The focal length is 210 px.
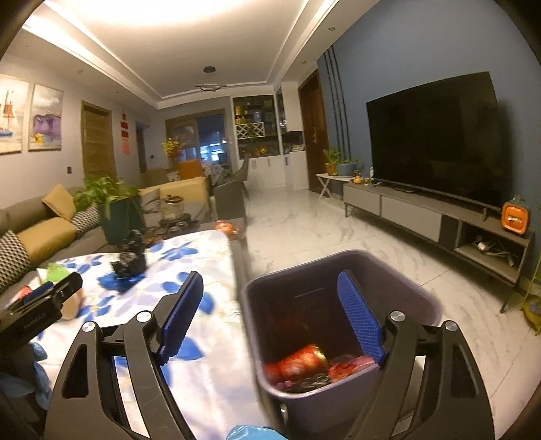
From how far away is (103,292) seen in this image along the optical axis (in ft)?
0.972

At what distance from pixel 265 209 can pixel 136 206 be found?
255.5 cm

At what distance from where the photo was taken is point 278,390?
0.474 feet

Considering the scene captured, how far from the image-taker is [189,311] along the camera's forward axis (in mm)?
92

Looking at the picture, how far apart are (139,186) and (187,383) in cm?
461.9

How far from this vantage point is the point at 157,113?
13.630 ft

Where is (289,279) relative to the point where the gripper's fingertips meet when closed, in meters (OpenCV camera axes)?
(0.033, 0.063, 0.227)

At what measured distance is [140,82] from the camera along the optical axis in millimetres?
2604

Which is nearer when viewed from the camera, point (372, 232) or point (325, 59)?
point (372, 232)

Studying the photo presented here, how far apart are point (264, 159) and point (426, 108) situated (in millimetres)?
3985

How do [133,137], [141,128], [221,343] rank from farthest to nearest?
[141,128] > [133,137] > [221,343]

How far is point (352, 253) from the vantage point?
14.26 inches

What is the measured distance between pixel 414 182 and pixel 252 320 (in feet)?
5.737

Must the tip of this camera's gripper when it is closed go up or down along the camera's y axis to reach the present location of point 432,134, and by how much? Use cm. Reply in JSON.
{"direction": "up", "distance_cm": 67.4}

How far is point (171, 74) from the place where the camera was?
2.797 m

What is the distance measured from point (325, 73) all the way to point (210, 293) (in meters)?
3.476

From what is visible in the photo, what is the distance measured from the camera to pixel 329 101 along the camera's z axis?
2762 mm

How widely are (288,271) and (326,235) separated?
1.594 m

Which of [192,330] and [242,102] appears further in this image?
[242,102]

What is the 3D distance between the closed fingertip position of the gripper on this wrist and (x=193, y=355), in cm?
13.2

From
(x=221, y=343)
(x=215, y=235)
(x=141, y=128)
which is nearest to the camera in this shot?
(x=221, y=343)

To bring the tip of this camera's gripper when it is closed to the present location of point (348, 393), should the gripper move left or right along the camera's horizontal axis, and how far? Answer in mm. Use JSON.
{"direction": "right", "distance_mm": 76}

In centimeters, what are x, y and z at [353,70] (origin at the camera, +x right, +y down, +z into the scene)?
(102.2, -185.6, 192.9)

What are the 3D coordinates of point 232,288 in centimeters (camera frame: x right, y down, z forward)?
(-5.7, 9.9, 30.2)

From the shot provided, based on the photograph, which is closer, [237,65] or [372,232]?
[372,232]

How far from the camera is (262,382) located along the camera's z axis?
6.10 inches

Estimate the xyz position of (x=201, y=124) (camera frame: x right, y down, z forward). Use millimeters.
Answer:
(-1669, -2368, 4497)
